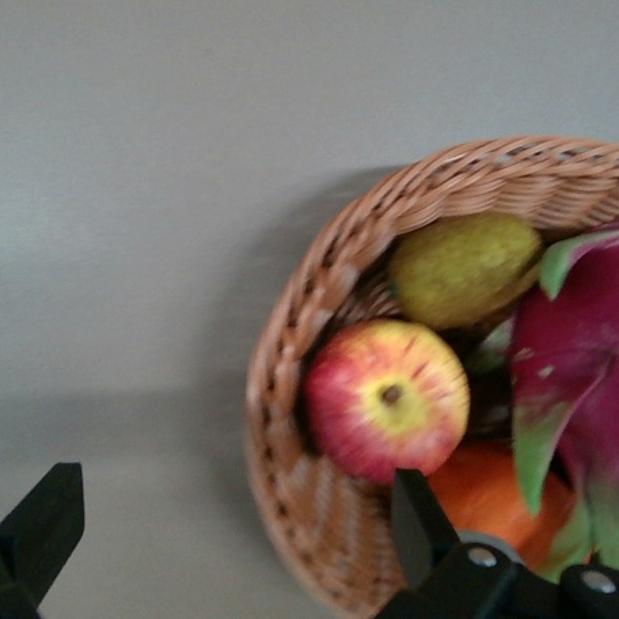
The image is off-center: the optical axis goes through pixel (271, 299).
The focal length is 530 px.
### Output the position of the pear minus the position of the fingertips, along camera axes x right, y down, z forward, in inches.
(3.6, -2.9, 2.3)

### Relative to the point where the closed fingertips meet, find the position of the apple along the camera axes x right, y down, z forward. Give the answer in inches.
(2.3, -1.0, 2.1)

